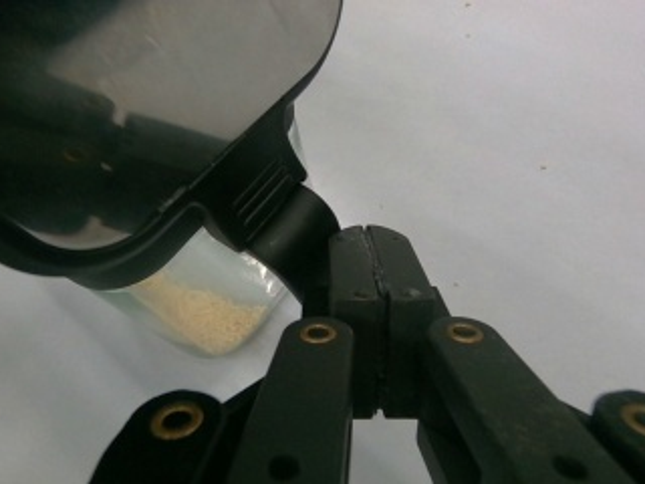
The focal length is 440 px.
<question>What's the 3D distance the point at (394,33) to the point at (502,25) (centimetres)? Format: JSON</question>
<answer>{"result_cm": 5.2}</answer>
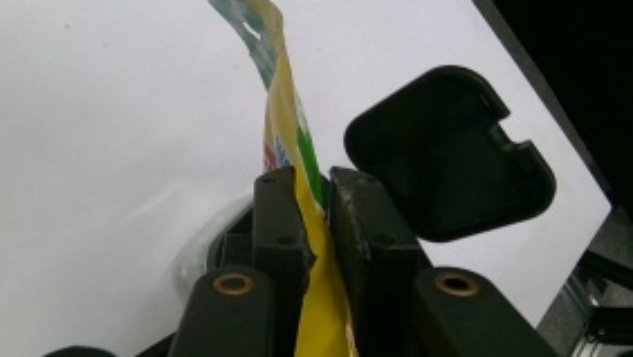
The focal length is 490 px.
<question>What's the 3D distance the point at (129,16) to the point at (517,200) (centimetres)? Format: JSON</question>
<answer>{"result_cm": 23.6}</answer>
